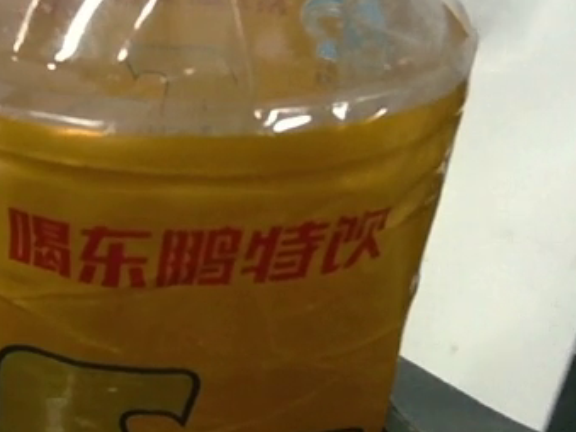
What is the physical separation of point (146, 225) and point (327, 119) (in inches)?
0.66

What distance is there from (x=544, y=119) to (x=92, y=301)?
0.50m

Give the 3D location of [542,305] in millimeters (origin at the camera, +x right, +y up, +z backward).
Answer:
(144, -51, -444)

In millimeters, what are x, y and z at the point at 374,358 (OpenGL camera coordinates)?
(9, -15, -77)

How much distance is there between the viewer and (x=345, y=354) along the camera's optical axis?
73 mm

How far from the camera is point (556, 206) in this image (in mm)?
482

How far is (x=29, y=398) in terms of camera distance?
0.07 metres

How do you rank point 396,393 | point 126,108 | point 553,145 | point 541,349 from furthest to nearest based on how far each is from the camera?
point 553,145 > point 541,349 > point 396,393 > point 126,108

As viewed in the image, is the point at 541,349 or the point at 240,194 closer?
the point at 240,194

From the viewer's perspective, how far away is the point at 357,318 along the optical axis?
2.82 inches

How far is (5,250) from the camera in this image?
0.199ft

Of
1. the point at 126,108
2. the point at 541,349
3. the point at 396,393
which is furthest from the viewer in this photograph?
the point at 541,349

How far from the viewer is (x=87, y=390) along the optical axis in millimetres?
67

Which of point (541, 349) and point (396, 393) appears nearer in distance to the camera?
point (396, 393)

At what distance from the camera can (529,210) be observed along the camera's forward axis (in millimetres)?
479

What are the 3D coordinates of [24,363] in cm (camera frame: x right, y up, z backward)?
(-2.5, -1.4, -6.6)

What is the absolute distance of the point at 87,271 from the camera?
6.1 cm

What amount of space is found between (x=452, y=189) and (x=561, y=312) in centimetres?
9.7

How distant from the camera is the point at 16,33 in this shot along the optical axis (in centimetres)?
5.8

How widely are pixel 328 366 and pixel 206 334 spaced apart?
14 mm

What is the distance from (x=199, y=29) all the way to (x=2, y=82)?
1.6cm

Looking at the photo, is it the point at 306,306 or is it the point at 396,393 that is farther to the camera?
the point at 396,393
